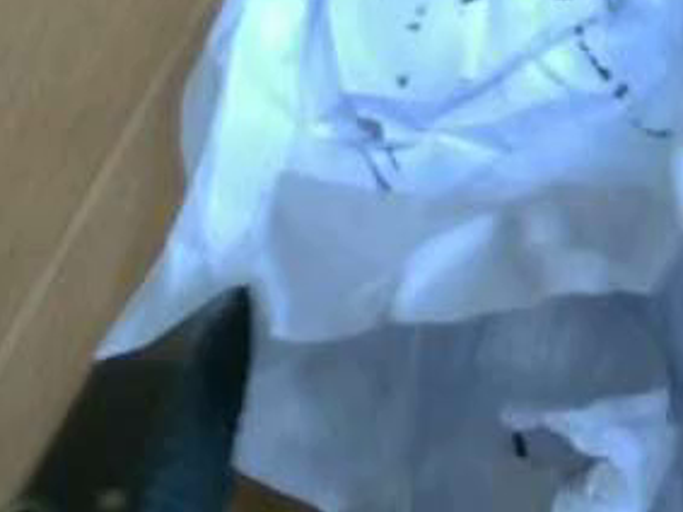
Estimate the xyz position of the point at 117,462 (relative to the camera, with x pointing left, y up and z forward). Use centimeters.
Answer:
(2.6, -1.8, 9.3)

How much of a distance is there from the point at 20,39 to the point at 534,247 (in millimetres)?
143

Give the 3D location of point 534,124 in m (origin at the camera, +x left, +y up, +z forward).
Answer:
(-0.035, 0.018, 0.139)

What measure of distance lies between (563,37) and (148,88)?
10.4 cm

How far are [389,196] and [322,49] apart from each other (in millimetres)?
28

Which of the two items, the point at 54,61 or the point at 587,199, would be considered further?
the point at 54,61

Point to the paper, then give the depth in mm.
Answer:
(476, 175), 136 mm

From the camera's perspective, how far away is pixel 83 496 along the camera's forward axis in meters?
0.089

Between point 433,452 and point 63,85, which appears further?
point 63,85

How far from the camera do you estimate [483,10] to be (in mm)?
145

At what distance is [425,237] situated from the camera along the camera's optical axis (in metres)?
0.129

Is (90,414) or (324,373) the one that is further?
(324,373)

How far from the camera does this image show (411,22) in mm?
147

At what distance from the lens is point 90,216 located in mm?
188

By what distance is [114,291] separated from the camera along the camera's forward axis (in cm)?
18.2

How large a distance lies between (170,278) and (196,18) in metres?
0.076

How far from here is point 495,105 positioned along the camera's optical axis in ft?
0.463

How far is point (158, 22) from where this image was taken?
20.5 centimetres
